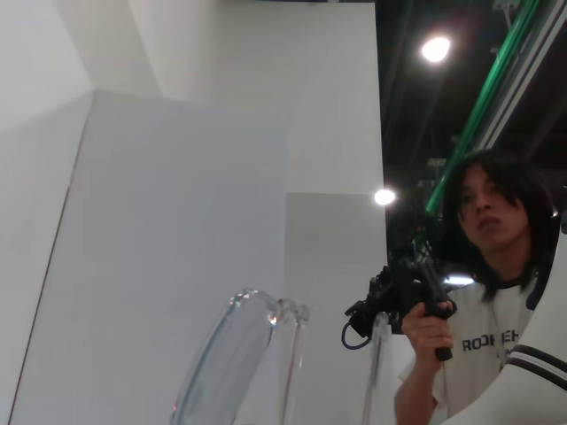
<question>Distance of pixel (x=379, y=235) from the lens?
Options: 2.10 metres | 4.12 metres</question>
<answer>2.10 metres</answer>
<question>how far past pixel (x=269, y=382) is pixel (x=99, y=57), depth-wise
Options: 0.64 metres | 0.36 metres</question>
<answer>0.36 metres</answer>
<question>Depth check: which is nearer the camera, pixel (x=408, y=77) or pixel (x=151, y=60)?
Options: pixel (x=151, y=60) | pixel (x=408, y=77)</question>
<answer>pixel (x=151, y=60)</answer>
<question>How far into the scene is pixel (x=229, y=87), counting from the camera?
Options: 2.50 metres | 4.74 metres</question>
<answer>2.50 metres</answer>
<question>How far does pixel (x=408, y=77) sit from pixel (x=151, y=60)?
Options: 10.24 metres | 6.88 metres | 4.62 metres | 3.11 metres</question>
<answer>3.11 metres</answer>
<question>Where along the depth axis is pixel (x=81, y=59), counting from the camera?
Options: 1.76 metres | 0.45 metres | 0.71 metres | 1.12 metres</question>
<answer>1.12 metres</answer>
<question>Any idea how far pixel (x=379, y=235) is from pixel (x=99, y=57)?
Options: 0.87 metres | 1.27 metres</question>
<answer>1.27 metres</answer>
